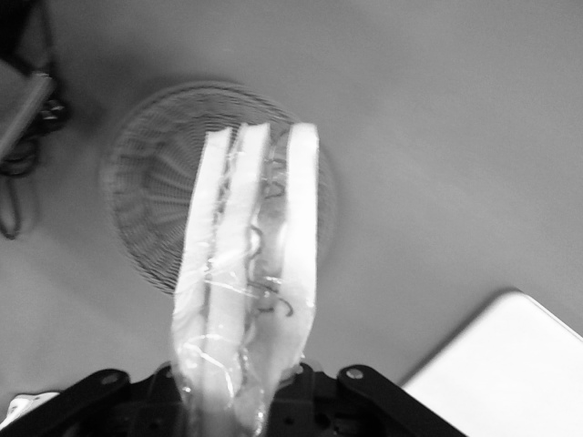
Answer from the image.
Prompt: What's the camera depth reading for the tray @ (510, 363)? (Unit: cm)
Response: 53.3

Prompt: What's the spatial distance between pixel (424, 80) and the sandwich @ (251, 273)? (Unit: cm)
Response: 40.8

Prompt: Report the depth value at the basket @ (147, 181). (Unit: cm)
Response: 47.0

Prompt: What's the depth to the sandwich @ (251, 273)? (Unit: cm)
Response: 11.4

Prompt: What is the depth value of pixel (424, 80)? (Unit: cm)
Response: 43.0

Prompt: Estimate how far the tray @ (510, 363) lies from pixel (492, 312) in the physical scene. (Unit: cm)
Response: 9.6

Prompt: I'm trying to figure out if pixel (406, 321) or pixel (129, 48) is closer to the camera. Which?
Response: pixel (129, 48)

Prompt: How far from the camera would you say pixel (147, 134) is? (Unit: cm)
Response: 43.9

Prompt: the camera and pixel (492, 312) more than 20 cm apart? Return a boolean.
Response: True

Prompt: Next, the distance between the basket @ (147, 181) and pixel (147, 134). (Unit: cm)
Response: 6.5

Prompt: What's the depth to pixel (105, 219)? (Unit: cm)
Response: 51.0

